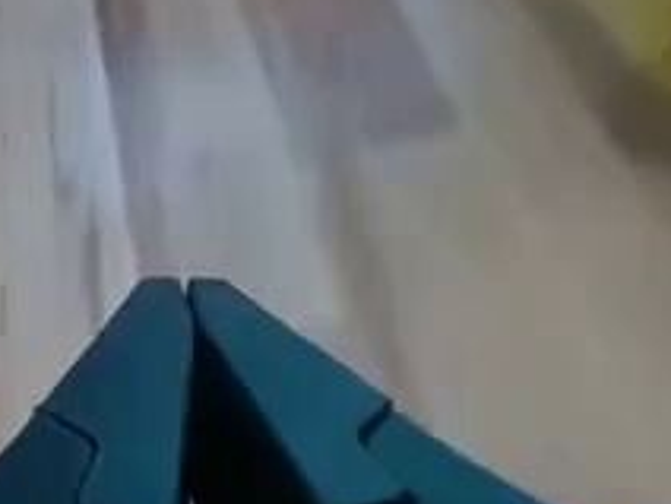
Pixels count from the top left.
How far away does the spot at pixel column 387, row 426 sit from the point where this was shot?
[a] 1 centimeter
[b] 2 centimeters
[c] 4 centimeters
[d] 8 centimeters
[d] 8 centimeters
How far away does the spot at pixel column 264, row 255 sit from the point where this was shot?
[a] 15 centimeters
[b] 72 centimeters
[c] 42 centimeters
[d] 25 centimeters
[d] 25 centimeters
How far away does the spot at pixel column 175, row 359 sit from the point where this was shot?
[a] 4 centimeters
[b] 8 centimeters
[b] 8 centimeters
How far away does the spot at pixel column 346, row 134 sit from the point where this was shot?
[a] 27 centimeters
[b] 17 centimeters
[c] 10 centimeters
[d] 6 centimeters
[a] 27 centimeters
